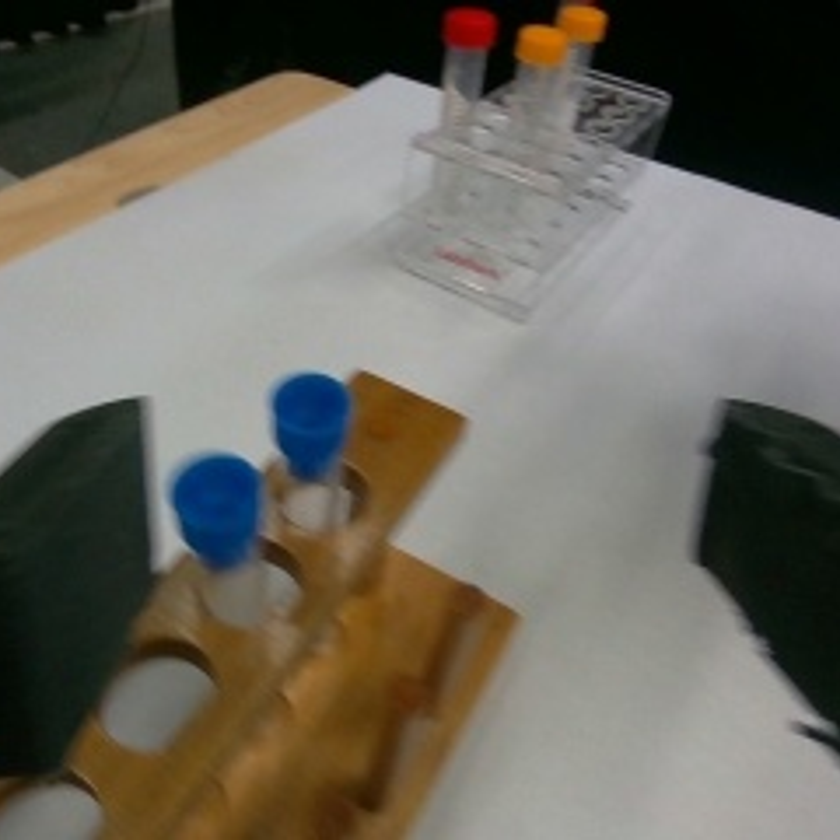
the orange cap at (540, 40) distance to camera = 336 mm
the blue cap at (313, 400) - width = 14 mm
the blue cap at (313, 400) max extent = 21 mm
